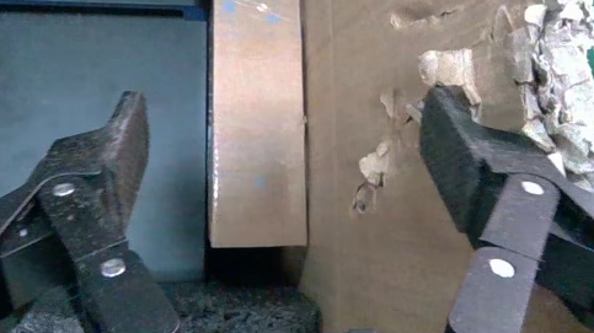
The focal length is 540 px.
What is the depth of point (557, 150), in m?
0.12
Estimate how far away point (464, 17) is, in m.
0.16
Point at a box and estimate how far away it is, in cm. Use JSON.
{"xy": [256, 208], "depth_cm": 31.3}
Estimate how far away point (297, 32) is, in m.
0.33
